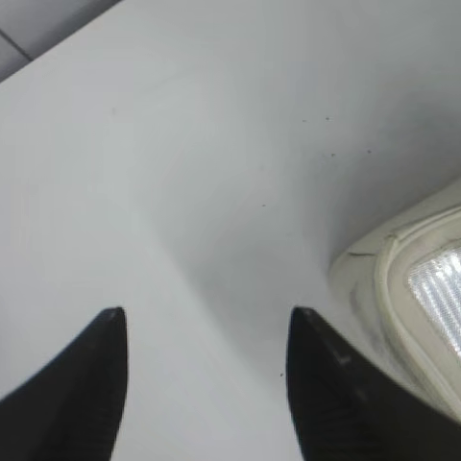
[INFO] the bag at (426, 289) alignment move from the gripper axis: Right 11.4 cm; down 4.9 cm
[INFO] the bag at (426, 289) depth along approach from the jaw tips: 11.1 cm
